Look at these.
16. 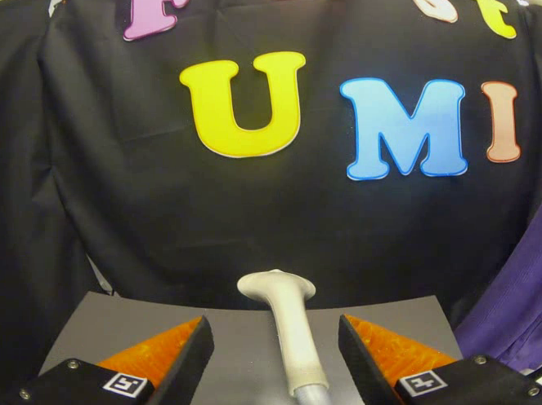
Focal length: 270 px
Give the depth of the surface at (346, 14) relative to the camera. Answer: approximately 550 millimetres
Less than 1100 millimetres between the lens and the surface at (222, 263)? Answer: yes
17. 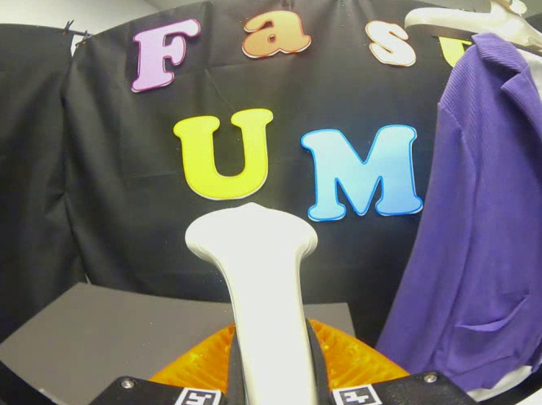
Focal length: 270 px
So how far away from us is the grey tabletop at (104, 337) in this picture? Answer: approximately 286 millimetres
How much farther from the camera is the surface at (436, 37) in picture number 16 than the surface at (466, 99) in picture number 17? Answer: 298 millimetres
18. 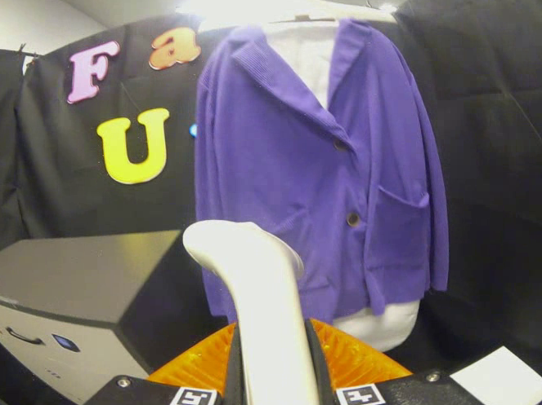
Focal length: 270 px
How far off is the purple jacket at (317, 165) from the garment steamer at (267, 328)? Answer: approximately 182 millimetres
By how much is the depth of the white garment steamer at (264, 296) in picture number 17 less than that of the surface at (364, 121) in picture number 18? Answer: 120 millimetres
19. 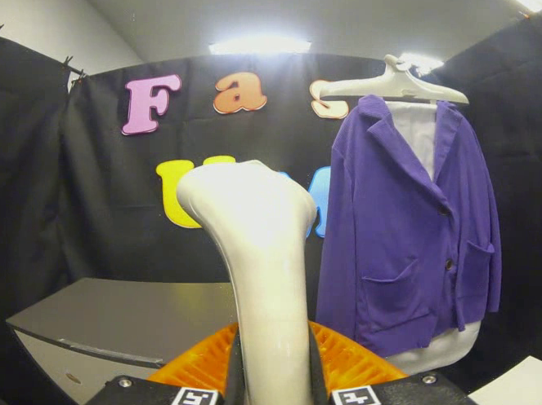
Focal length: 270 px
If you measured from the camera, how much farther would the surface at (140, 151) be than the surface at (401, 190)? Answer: approximately 472 millimetres
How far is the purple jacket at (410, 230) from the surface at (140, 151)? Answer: approximately 753 millimetres
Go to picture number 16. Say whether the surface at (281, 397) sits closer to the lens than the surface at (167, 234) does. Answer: yes
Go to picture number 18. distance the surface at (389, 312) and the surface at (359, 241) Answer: approximately 113 millimetres
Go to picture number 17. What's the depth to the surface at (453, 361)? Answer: approximately 242 millimetres
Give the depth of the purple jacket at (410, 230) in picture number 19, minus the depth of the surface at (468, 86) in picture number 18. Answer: -242 millimetres
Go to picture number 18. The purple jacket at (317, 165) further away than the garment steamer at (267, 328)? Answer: yes
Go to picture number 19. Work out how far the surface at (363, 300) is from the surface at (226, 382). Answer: approximately 211 millimetres
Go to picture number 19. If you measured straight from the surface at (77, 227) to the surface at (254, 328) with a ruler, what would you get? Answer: approximately 912 millimetres
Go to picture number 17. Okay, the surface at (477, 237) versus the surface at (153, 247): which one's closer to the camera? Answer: the surface at (477, 237)
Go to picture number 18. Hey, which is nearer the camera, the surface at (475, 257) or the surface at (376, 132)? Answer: the surface at (376, 132)
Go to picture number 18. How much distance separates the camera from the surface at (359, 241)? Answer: approximately 248 millimetres
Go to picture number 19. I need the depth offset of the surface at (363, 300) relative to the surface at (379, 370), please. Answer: approximately 172 millimetres
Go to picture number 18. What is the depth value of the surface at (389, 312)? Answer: approximately 261 millimetres
